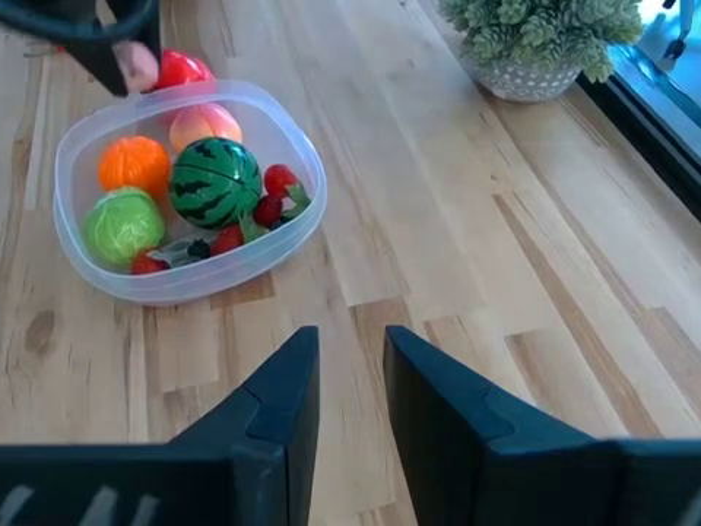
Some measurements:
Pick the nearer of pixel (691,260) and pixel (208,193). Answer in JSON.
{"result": "pixel (208,193)"}
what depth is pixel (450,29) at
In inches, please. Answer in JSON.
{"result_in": 20.4}
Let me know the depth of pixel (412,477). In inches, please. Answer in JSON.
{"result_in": 3.4}
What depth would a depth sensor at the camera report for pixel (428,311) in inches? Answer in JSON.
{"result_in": 12.5}
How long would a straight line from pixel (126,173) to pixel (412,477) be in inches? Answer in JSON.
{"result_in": 11.5}
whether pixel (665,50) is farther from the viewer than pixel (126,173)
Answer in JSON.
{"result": true}
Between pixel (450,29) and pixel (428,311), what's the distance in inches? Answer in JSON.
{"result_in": 13.8}
